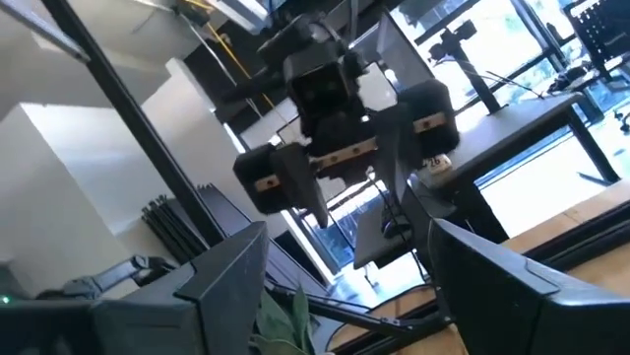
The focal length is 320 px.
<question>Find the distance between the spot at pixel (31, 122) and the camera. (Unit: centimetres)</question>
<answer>I'd say 257.8 centimetres.</answer>
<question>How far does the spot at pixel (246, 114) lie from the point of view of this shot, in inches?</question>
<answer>Roughly 144.6 inches.</answer>
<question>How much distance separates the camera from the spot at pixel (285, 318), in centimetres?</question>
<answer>Depth: 60.7 centimetres.</answer>
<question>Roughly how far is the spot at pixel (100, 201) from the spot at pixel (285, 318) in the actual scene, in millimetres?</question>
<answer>Roughly 2657 millimetres.</answer>
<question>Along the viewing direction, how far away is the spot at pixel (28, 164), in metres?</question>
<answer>It's roughly 2.568 metres from the lens.</answer>
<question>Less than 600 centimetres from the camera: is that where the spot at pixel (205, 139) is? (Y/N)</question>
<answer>Y</answer>
